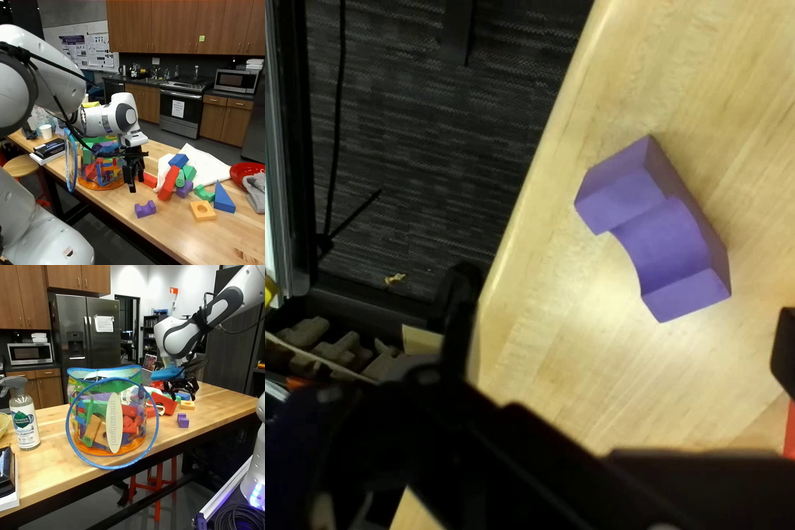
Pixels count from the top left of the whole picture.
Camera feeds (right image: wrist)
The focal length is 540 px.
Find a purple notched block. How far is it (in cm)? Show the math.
Position in the image: (661, 228)
Opposite edges: (605, 160), (702, 308)
Apparent span = √((702 − 605)² + (308 − 160)²) = 177 px
Real span ≈ 8.2 cm
Depth = focal length × real span ÷ apparent span = 540 × 8.2 ÷ 177 = 25.0 cm
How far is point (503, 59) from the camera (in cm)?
123.5
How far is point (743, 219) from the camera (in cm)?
26.5
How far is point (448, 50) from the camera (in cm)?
123.5
